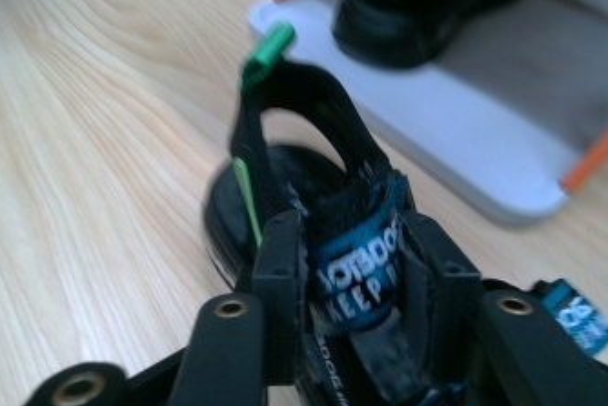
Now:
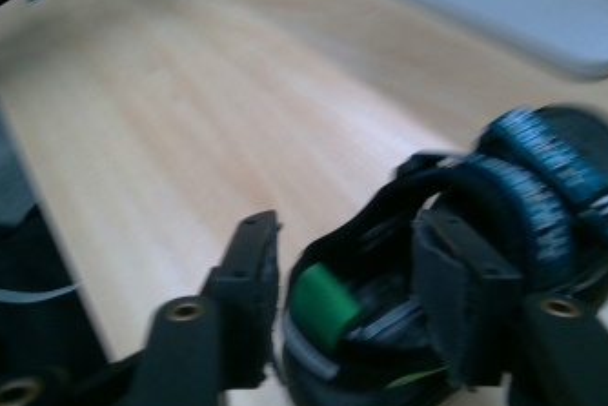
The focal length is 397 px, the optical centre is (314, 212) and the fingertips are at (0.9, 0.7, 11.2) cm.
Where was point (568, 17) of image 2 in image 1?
[491, 149]
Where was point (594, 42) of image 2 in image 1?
[517, 186]
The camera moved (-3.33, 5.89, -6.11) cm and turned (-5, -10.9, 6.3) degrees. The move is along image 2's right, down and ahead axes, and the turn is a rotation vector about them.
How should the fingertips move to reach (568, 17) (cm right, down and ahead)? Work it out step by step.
Same point in image 1: (491, 149)
Lens distortion: small
With the camera's turn undone = (491, 149) rotated by (5, 10.9, -6.3) degrees = (585, 77)
Disparity in y = 77 - 17 = 60 px
Pixels from centre = 77 - 212 = -135 px
Depth = (focal length × move down - pixels from centre × move ahead) / disparity = (397 × 5.89 - (-135) × (-6.11)) / 60 = (2338.33 - 824.85) / 60 = 1513.48 / 60 = 25.2 cm
Right of the camera ≈ 16.3 cm
Down from the camera ≈ -12.6 cm
Offset = (right, down, depth) - fingertips = (16.3, -12.6, 25.2) - (0.9, 0.7, 11.2) = (15.4, -13.3, 14.0) cm
Between the fingers? no
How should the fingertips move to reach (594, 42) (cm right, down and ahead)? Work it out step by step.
Same point in image 1: (517, 186)
Lens distortion: small
With the camera's turn undone = (517, 186) rotated by (5, 10.9, -6.3) degrees = (620, 115)
Disparity in y = 115 - 42 = 73 px
Pixels from centre = 115 - 212 = -97 px
Depth = (focal length × move down - pixels from centre × move ahead) / disparity = (397 × 5.89 - (-97) × (-6.11)) / 73 = (2338.33 - 592.67) / 73 = 1745.66 / 73 = 23.9 cm
Right of the camera ≈ 17.0 cm
Down from the camera ≈ -10.4 cm
Offset = (right, down, depth) - fingertips = (17.0, -10.4, 23.9) - (0.9, 0.7, 11.2) = (16.1, -11.1, 12.7) cm
Between the fingers? no
